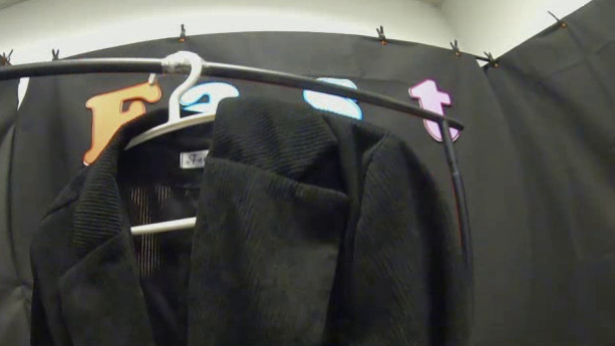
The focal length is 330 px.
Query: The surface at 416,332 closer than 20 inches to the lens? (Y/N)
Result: Y
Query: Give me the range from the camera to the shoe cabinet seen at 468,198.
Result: The camera can't see the shoe cabinet from here.
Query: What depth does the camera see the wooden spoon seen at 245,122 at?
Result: I can't see the wooden spoon here.
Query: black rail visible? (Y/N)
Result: Y
